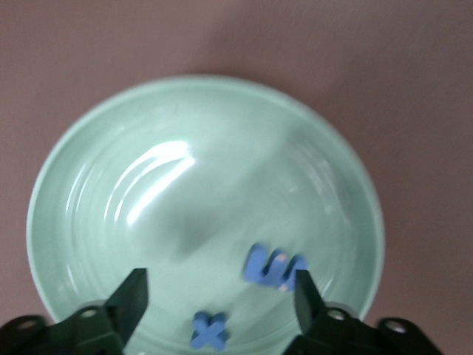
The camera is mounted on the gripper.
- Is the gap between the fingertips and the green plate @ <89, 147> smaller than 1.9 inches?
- no
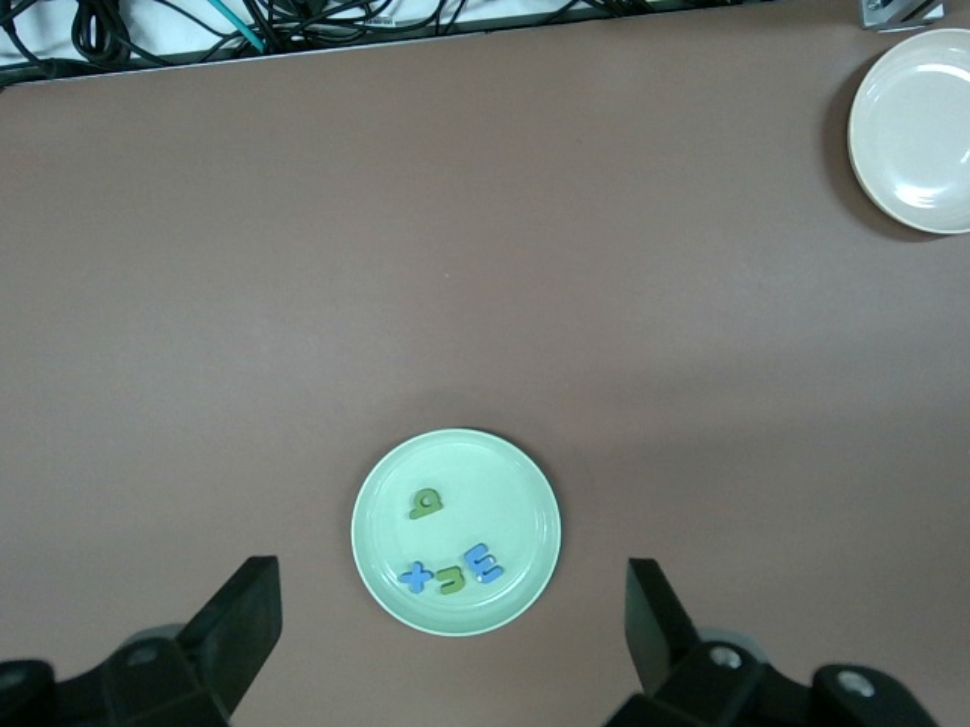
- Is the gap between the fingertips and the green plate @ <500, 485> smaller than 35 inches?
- yes
